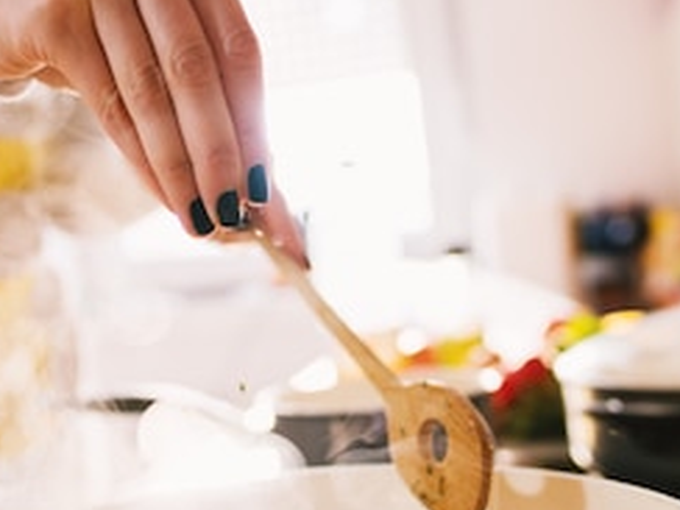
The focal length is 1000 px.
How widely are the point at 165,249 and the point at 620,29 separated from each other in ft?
7.33

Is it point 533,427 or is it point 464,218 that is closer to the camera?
point 533,427

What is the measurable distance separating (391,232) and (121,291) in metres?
0.76

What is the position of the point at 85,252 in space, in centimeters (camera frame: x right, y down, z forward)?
(-70, -1, 267)

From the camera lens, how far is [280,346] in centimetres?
237

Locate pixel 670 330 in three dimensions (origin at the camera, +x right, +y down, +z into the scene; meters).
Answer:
(0.30, 0.07, 0.96)

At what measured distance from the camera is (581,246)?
3458mm

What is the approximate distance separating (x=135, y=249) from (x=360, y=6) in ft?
2.92

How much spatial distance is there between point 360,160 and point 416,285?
1.15ft

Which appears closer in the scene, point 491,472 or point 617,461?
point 491,472

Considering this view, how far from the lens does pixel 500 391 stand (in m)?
1.20

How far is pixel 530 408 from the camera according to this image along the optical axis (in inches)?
47.5

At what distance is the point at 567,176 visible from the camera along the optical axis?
4.13m

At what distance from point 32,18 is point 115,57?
0.15ft

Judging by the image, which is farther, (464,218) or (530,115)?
(530,115)

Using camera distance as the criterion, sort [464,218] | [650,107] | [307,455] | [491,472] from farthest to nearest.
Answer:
[650,107] > [464,218] > [307,455] > [491,472]

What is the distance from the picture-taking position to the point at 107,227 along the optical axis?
1.19 meters

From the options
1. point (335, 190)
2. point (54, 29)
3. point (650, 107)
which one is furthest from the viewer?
point (650, 107)

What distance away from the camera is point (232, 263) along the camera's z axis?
8.67 feet

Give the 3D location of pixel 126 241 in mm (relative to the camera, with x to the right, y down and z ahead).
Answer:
(-595, -39, 2739)

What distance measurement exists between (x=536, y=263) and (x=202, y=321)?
3.68 ft

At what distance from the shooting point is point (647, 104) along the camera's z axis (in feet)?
13.3

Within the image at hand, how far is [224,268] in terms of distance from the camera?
2.65m
